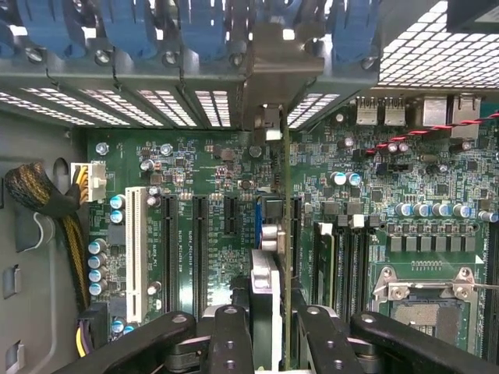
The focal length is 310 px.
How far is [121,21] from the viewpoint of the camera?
7.9 cm

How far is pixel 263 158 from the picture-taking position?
206 mm

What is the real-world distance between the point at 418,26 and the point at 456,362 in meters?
0.102

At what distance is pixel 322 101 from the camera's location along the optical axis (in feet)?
0.398

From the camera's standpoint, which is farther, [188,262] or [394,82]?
[188,262]

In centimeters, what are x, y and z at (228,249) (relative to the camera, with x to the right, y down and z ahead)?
(-1.4, 4.0, 20.7)

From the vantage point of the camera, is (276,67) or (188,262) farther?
(188,262)

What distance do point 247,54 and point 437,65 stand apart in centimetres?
9.8

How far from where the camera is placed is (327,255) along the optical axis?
0.183 meters

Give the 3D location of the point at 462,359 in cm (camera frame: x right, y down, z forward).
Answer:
(5.5, 4.4, 7.8)

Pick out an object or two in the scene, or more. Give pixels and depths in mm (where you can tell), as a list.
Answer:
- green motherboard (219, 168): 204 mm
- gpu (270, 234)

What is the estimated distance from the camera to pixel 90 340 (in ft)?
0.589

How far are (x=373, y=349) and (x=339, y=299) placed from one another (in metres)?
0.120

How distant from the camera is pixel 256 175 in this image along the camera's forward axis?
205 mm

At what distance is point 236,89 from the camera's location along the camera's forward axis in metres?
0.107

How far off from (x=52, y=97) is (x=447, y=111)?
0.206 m

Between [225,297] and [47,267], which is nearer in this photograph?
[47,267]

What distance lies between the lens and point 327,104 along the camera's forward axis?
0.128 m
